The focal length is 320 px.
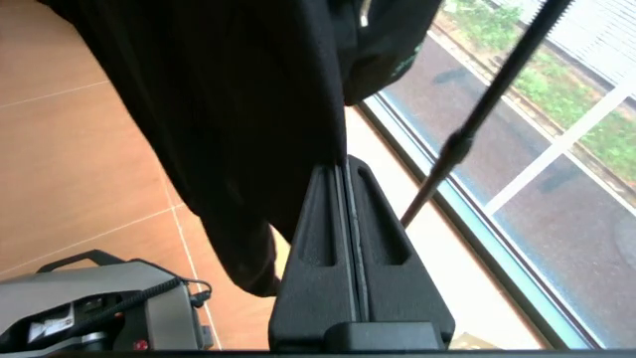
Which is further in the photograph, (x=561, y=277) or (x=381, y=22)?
(x=561, y=277)

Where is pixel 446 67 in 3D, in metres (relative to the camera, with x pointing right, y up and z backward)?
(0.451, 0.389, -1.106)

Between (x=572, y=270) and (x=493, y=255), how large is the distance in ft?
0.77

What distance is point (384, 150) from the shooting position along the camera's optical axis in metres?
1.41

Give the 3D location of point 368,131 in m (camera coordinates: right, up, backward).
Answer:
(0.235, 0.217, -1.461)

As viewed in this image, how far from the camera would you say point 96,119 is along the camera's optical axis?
134.5 centimetres

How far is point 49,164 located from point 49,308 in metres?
0.69

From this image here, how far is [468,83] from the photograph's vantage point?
1062 millimetres

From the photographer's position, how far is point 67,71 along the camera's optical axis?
1479 millimetres

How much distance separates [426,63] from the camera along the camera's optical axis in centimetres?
117.4

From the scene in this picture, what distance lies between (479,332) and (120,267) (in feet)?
3.55

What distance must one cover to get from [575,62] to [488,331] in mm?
819

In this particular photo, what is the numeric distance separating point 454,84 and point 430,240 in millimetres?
565

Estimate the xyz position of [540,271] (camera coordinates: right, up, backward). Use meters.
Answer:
(0.777, -0.321, -1.105)

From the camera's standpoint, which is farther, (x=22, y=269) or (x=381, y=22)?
(x=22, y=269)

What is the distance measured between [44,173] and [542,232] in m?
1.80

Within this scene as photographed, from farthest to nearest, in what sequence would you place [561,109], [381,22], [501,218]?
[501,218], [561,109], [381,22]

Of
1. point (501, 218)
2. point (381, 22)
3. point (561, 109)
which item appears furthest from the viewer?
point (501, 218)

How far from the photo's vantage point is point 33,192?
1.15 m

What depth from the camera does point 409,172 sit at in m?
1.36

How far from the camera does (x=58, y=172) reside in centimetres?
120.0

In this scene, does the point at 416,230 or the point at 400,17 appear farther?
the point at 416,230

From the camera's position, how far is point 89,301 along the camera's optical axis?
0.79 metres
